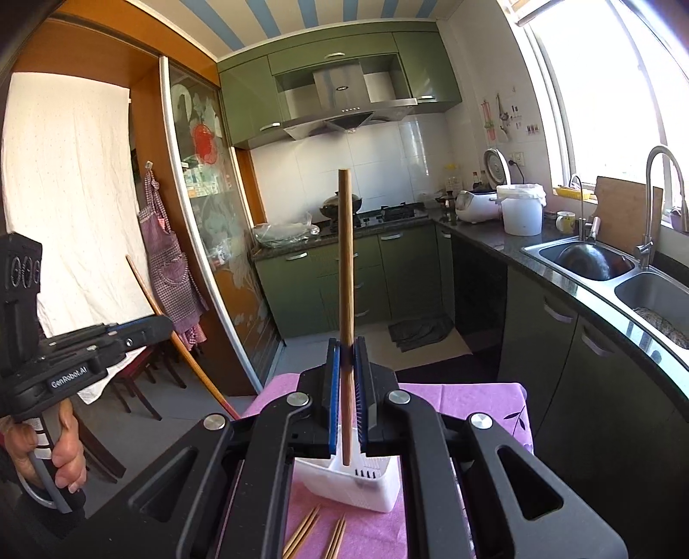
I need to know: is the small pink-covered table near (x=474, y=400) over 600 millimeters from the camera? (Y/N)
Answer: N
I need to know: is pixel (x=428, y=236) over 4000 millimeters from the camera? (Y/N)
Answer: N
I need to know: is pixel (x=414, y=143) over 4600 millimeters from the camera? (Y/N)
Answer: N
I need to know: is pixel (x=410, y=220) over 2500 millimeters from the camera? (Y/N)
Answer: N
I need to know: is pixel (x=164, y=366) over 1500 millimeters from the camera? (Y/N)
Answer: Y
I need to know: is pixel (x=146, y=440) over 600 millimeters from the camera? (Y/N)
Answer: Y
